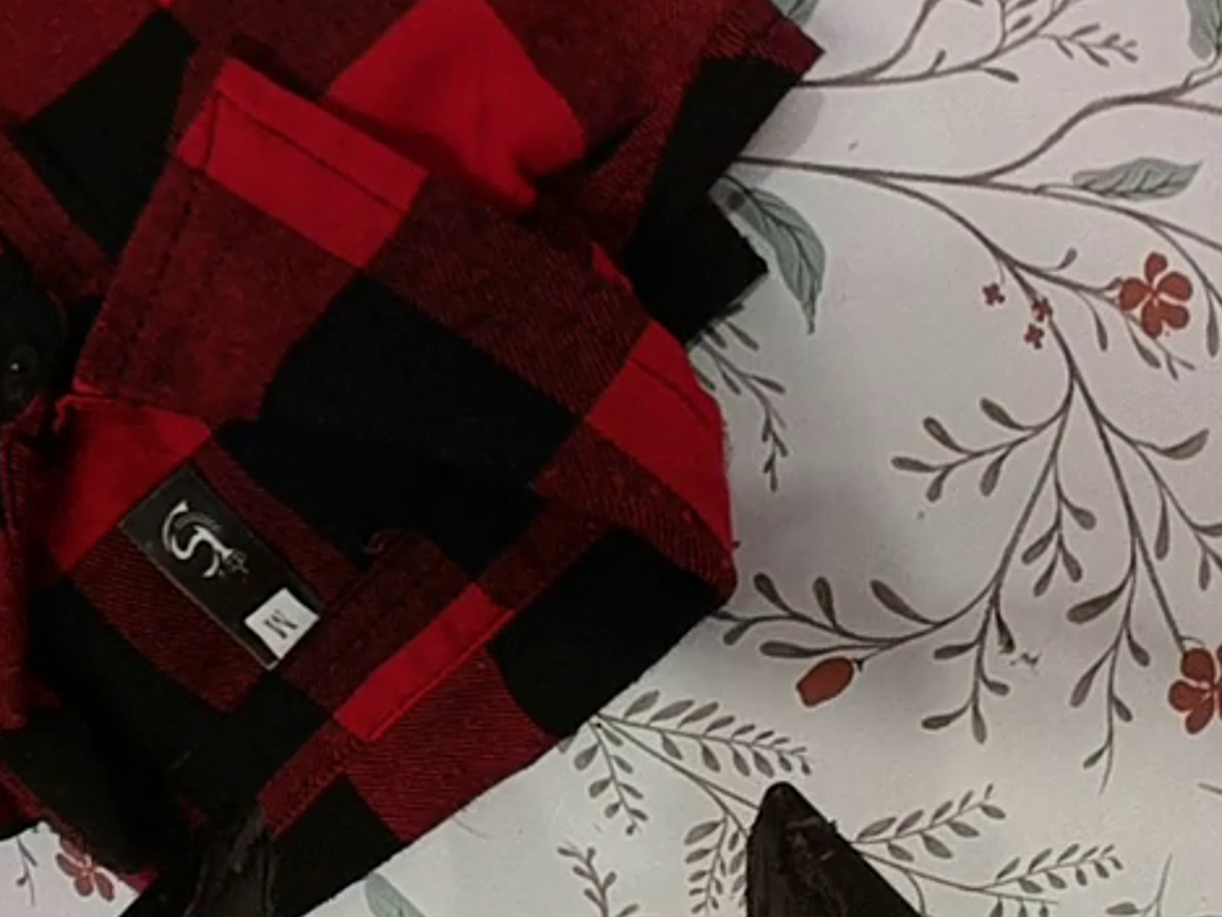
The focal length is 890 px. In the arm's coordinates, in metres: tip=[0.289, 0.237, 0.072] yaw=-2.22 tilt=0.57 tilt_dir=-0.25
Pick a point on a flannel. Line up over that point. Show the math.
Flannel: at (259, 124)
Going straight down, the gripper lands at: (579, 716)
Gap right in the image ≈ -0.042 m
Gap up in the image ≈ 0.095 m
Image right, in the arm's axes = (cos(yaw), sin(yaw)) = (cos(-2.22), sin(-2.22)) = (-0.605, -0.797)
Image up, in the arm's axes = (-sin(yaw), cos(yaw)) = (0.797, -0.605)
Move = gap right · image right + gap up · image up = -0.042 · (-0.605, -0.797) + 0.095 · (0.797, -0.605) = (0.101, -0.024) m
New position = tip + move = (0.289, 0.237) + (0.101, -0.024) = (0.390, 0.213) m
Length of the move = √(0.101² + (-0.024)²) = 0.104 m
Lined up before the move (within 0.02 m)? 0.104 ≥ 0.02, so no
